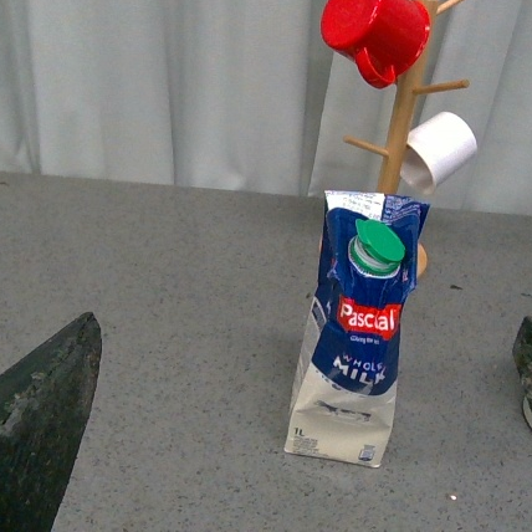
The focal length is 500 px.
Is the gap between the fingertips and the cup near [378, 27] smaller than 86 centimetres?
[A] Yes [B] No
[A] Yes
